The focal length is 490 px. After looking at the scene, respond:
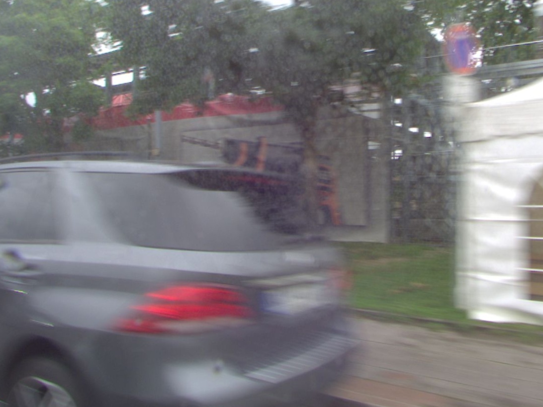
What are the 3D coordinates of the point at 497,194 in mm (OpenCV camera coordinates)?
(2469, -100, 5236)

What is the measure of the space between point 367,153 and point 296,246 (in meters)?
9.07

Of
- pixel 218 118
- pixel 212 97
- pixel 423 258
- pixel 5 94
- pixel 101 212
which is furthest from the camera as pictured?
pixel 218 118

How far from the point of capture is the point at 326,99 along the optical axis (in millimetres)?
9862

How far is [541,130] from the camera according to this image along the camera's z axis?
16.2ft

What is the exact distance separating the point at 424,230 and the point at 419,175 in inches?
117

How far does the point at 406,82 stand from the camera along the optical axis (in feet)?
28.8

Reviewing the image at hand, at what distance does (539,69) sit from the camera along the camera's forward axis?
975cm

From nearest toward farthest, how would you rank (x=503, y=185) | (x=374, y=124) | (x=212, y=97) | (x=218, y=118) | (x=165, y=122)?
(x=503, y=185) → (x=212, y=97) → (x=374, y=124) → (x=218, y=118) → (x=165, y=122)

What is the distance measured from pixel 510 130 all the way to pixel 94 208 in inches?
172

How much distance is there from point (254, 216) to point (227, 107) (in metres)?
10.6

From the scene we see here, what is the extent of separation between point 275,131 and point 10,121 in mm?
6986

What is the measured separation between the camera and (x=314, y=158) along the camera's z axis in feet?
32.2

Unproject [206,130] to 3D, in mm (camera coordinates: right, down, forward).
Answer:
(-1890, -2057, 14293)

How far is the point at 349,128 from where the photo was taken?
11651mm

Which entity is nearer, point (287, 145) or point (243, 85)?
point (243, 85)

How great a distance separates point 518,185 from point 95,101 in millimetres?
11214

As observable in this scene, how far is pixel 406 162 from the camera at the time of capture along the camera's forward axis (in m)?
12.4

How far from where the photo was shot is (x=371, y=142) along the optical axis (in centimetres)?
1136

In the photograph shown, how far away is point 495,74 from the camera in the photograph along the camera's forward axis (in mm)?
10229

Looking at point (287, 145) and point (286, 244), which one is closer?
point (286, 244)

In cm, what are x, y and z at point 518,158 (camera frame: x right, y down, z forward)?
(264, -46, 509)
